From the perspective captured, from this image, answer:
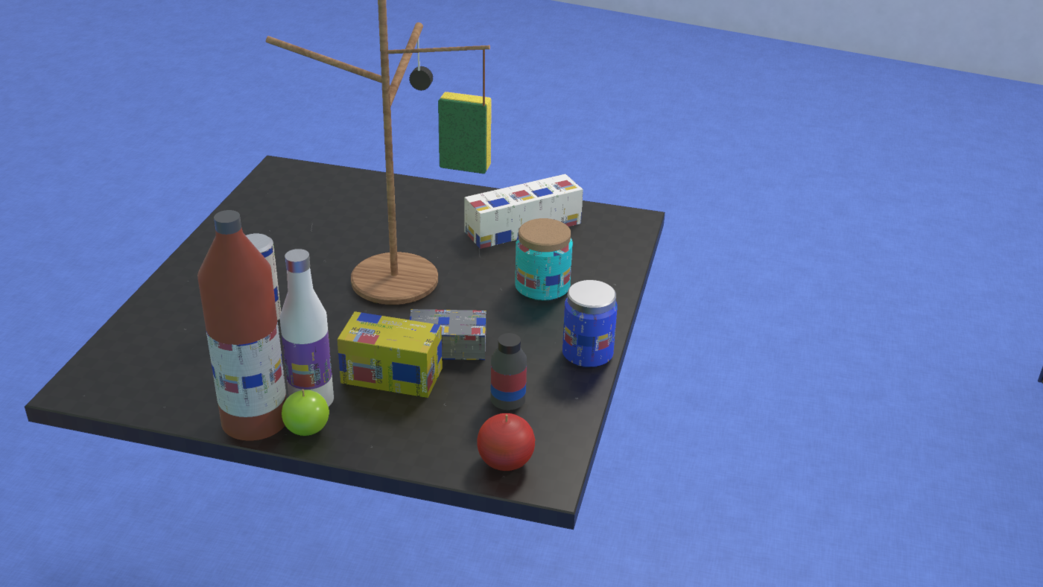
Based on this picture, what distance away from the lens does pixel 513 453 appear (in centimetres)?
141.6

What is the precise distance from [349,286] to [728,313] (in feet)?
5.337

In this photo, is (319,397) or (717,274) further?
(717,274)

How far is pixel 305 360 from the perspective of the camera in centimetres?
149.1

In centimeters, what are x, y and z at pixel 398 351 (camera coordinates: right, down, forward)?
(-16.6, 7.9, 153.9)

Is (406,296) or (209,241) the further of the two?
(209,241)

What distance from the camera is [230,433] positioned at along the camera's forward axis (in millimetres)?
1494

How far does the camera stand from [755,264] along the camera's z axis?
3396mm

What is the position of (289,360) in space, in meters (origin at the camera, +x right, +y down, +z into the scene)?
(-0.303, 0.087, 1.499)

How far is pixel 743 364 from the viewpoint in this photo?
298.9 cm

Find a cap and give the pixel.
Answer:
(421, 78)

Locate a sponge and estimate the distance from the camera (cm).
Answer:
[464, 132], 163.7 cm

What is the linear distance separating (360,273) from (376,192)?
0.286 metres

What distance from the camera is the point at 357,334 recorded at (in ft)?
5.119

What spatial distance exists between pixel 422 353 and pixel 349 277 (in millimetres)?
336

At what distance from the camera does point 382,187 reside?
6.774 feet

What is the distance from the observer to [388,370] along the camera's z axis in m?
1.561

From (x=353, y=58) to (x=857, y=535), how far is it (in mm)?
2949

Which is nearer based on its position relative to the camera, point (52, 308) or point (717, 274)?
point (52, 308)
